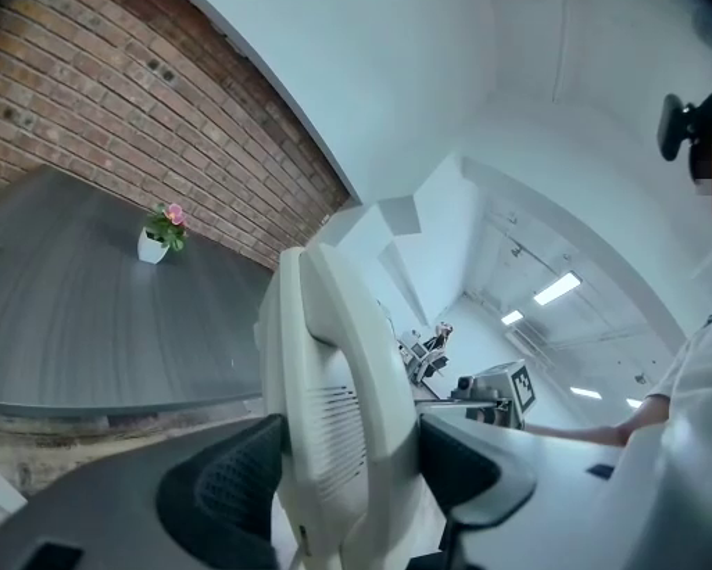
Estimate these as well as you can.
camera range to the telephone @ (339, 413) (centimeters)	10.1
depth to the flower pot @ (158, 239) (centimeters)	40.7
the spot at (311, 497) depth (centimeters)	7.6
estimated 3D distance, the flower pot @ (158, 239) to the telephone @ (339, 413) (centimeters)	60.5
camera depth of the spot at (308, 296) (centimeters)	11.1
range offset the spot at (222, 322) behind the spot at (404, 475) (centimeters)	40.2
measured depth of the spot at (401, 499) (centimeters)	6.9
